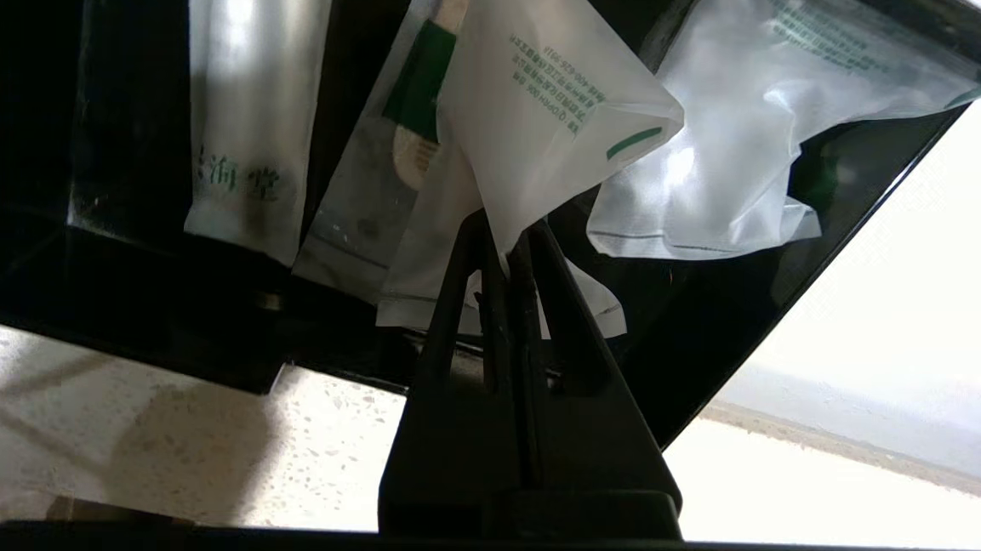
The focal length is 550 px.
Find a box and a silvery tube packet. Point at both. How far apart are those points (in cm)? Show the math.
Box: pixel (21, 152), depth ≈ 13.6 cm
Silvery tube packet: pixel (251, 100), depth ≈ 13.8 cm
Difference in the image plane ≈ 5.9 cm
Depth difference = 13.8 − 13.6 = 0.2 cm
Straight-line distance = √(difference in the image plane² + depth difference²) = √(5.9² + 0.2²) = 5.9 cm
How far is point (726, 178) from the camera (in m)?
0.140
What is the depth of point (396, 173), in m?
0.160
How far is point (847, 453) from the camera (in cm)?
25.6
